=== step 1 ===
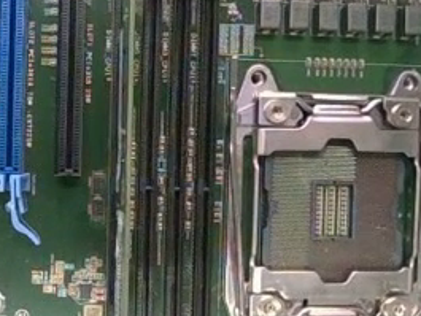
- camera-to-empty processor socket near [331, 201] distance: 24cm
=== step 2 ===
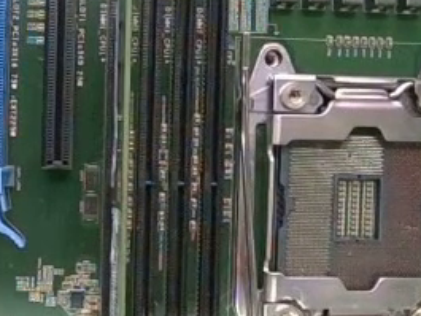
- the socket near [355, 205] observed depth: 21cm
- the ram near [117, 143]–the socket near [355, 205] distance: 8cm
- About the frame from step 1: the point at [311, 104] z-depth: 23cm
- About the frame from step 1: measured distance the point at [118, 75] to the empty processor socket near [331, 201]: 9cm
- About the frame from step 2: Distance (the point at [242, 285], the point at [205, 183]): 3cm
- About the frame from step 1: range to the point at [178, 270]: 22cm
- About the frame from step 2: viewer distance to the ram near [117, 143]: 20cm
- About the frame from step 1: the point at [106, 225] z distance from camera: 22cm
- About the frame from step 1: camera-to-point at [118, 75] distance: 22cm
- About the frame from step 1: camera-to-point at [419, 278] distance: 24cm
